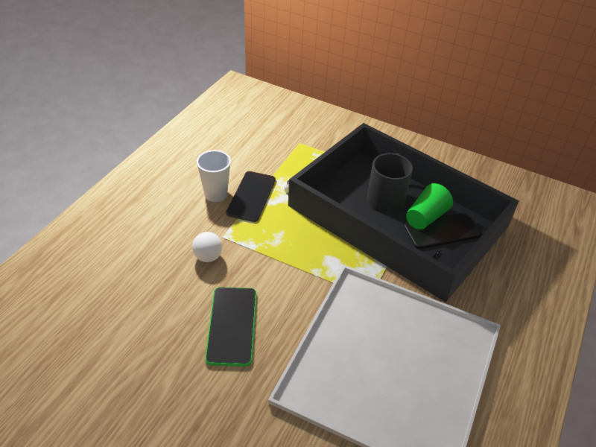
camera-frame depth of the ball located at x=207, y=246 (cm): 112.0
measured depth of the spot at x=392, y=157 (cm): 126.1
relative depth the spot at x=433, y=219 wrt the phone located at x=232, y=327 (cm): 16.8
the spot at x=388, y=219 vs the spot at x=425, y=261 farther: spot at x=388, y=219
